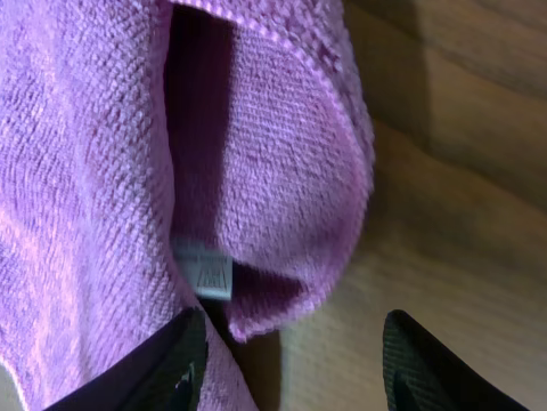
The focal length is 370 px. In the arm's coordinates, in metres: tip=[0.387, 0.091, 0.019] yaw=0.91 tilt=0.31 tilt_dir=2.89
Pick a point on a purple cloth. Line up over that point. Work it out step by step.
Purple cloth: pixel (103, 155)
Where the gripper would land: (300, 311)
Offset right in the image ≈ -0.045 m
Offset up in the image ≈ 0.047 m
Image right, in the arm's axes = (cos(yaw), sin(yaw)) = (cos(0.91), sin(0.91)) = (0.614, 0.790)
Image up, in the arm's axes = (-sin(yaw), cos(yaw)) = (-0.790, 0.614)
Move = offset right * image right + offset up * image up = -0.045 * (0.614, 0.790) + 0.047 * (-0.790, 0.614) = (-0.065, -0.007) m
Goal = tip + move = (0.387, 0.091) + (-0.065, -0.007) = (0.322, 0.084) m
Distance to move = sqrt((-0.065)^2 + (-0.007)^2) = 0.065 m
Lined up before the move (within 0.02 m)? 0.065 >= 0.02, so no
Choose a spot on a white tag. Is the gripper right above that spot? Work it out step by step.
White tag: pixel (206, 266)
Where the gripper would land: (300, 311)
Offset right in the image ≈ -0.028 m
Offset up in the image ≈ 0.014 m
Image right, in the arm's axes = (cos(yaw), sin(yaw)) = (cos(0.91), sin(0.91)) = (0.614, 0.790)
Image up, in the arm's axes = (-sin(yaw), cos(yaw)) = (-0.790, 0.614)
Move = offset right * image right + offset up * image up = -0.028 * (0.614, 0.790) + 0.014 * (-0.790, 0.614) = (-0.028, -0.014) m
Goal = tip + move = (0.387, 0.091) + (-0.028, -0.014) = (0.359, 0.077) m
Distance to move = sqrt((-0.028)^2 + (-0.014)^2) = 0.031 m
Lined up (within 0.02 m)? 0.031 >= 0.02, so no
